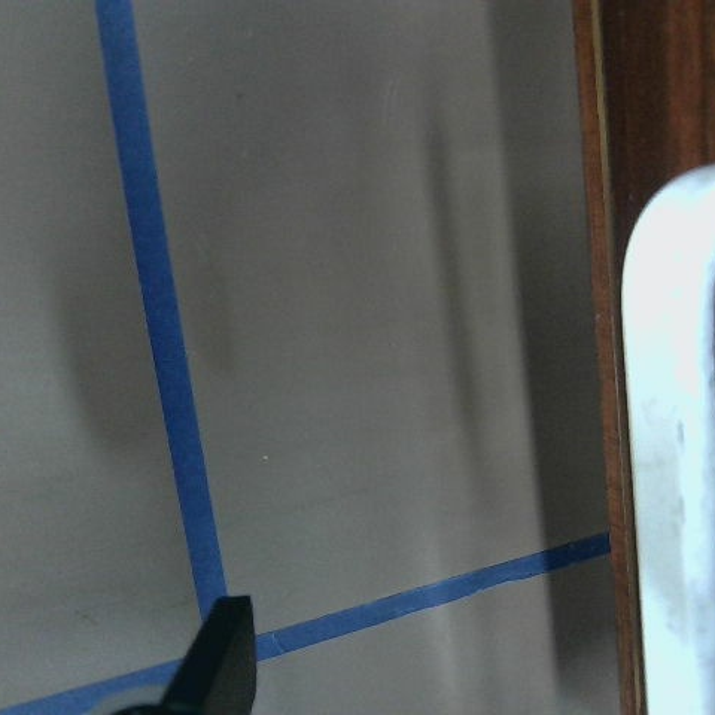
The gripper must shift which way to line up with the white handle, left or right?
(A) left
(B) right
(B)
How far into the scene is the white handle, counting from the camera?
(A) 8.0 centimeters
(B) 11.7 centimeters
(B)
